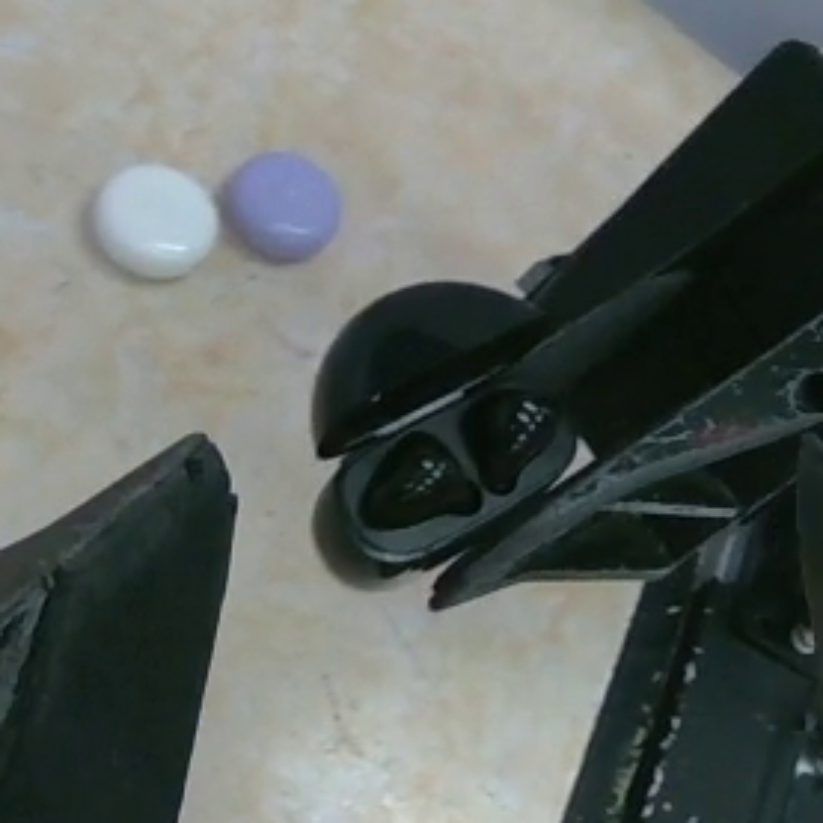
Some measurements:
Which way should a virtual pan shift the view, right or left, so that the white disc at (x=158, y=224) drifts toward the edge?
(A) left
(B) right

B

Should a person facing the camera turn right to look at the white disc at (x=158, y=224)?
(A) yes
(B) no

A

